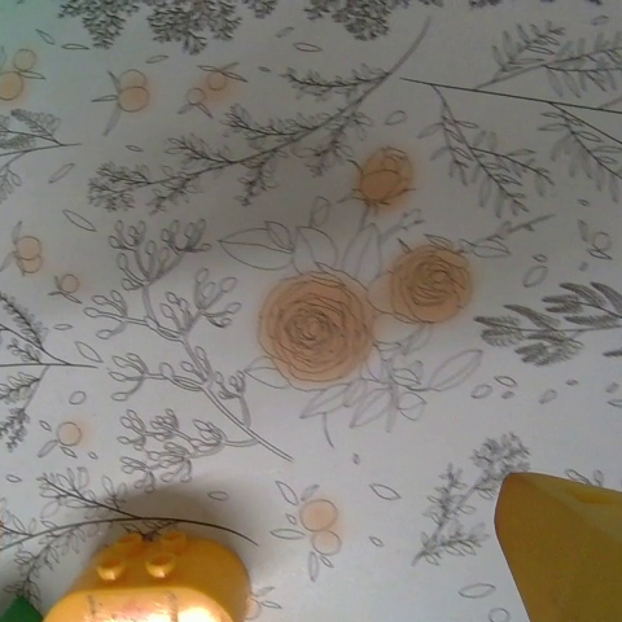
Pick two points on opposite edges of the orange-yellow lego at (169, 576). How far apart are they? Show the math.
Actual size ≈ 5.6 cm
Opposite edges: (80, 576), (248, 576)
Apparent size = 248 - 80 = 168 px
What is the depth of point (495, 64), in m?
0.167
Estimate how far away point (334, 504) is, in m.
0.175
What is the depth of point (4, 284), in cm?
18.6
